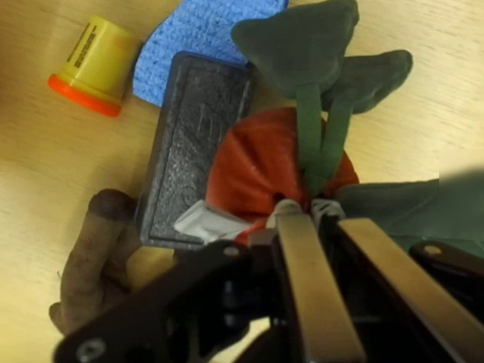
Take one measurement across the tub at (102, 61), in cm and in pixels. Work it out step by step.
True size ~ 5.7 cm
Opposite edges: (79, 104), (119, 26)
Size in the image = sqrt((119 - 79)**2 + (104 - 26)**2) = 88 px
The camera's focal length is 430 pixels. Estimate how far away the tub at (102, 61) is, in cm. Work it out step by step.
Distance from the camera = focal length * true size / size in the image = 430 * 5.7 / 88 = 27.9 cm
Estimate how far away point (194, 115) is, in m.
0.268
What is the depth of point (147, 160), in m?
0.335
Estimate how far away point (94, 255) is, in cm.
28.3
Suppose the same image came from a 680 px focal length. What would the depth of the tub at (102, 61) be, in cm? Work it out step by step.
Distance from the camera = focal length * true size / size in the image = 680 * 5.7 / 88 = 44.0 cm
